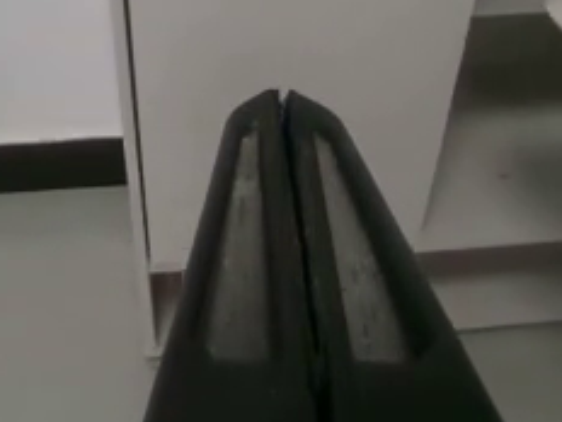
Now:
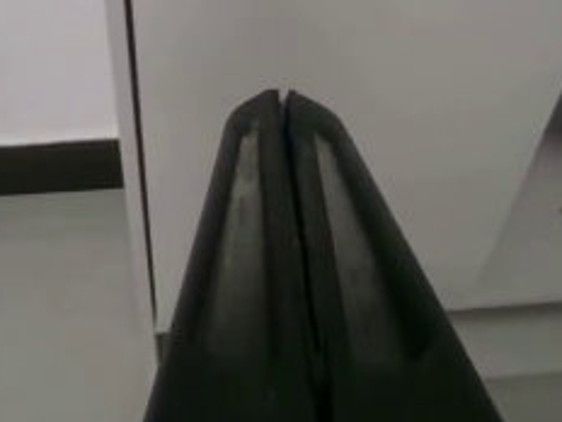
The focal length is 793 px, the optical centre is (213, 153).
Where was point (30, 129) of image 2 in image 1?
[41, 128]
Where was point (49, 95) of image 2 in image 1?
[58, 97]
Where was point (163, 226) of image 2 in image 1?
[156, 163]
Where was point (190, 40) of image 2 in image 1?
out of view
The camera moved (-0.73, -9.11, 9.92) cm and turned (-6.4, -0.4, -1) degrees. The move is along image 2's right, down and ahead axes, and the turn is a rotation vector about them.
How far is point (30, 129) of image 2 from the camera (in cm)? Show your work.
Same point in image 1: (41, 128)
Lens distortion: small
Without the rotation = (41, 128) rotated by (6.4, 0.4, 1) degrees = (46, 36)
Parallax in y = 36 - 129 = -93 px
Pixels from centre = 36 - 153 = -117 px
Depth = (focal length * move down - pixels from centre * move ahead) / parallax = (793 * (-9.11) - (-117) * 9.92) / (-93) = (-7224.23 - (-1160.64)) / (-93) = -6063.59 / (-93) = 65.2 cm
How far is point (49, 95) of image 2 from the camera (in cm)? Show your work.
Same point in image 1: (58, 97)
Lens distortion: small
Without the rotation = (58, 97) rotated by (6.4, 0.4, 1) degrees = (63, 4)
Parallax in y = 4 - 95 = -91 px
Pixels from centre = 4 - 153 = -149 px
Depth = (focal length * move down - pixels from centre * move ahead) / parallax = (793 * (-9.11) - (-149) * 9.92) / (-91) = (-7224.23 - (-1478.08)) / (-91) = -5746.15 / (-91) = 63.1 cm
